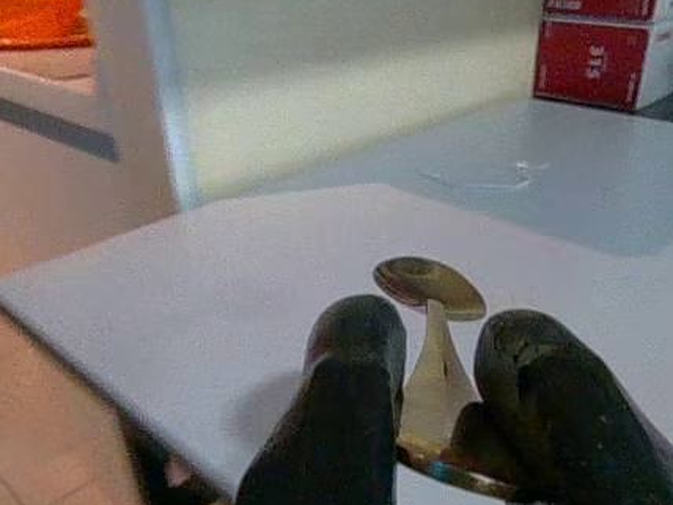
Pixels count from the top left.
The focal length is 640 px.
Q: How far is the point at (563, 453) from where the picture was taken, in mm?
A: 63 mm
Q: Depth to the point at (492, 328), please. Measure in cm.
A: 8.9 cm
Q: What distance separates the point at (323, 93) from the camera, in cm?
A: 60.9 cm
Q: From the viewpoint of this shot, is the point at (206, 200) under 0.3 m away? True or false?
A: false
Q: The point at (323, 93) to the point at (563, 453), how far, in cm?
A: 57.4 cm
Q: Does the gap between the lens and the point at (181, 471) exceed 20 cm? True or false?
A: true
